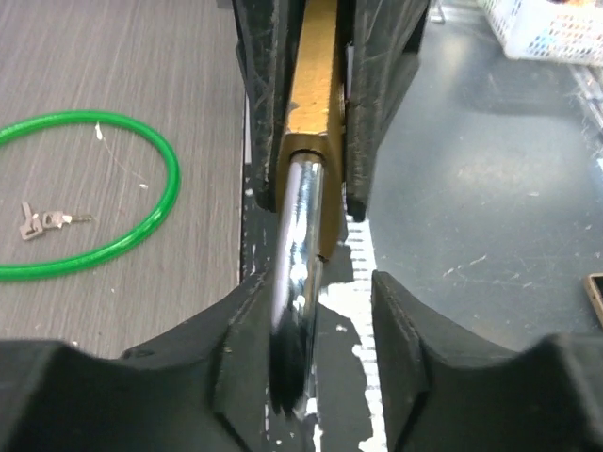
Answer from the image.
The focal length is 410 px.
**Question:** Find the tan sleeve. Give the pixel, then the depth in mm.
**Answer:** I can't see the tan sleeve here.

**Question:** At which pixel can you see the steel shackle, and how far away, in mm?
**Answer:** <295, 234>, 84 mm

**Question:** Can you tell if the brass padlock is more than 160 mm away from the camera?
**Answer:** No

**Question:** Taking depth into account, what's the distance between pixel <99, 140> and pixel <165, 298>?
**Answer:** About 195 mm.

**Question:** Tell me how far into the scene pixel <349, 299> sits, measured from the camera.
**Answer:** The camera is 377 mm from pixel <349, 299>.

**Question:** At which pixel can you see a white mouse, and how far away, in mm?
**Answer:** I can't spot any white mouse.

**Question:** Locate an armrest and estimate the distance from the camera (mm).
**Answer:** I don't see the armrest anywhere in the frame.

